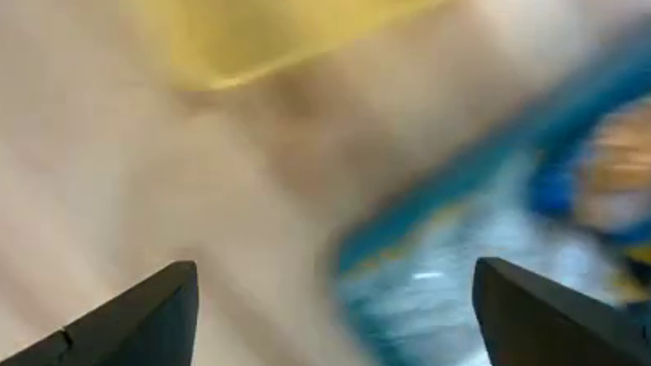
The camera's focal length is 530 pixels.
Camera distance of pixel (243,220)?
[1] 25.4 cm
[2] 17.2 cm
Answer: [1]
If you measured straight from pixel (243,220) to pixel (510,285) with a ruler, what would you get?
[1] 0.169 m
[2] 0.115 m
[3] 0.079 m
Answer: [1]
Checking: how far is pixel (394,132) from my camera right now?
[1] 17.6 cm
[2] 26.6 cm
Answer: [2]
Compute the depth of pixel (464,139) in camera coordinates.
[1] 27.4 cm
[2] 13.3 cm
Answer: [1]
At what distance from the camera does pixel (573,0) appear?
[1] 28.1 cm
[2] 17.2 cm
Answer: [1]
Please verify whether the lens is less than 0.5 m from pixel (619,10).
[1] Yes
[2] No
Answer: [1]
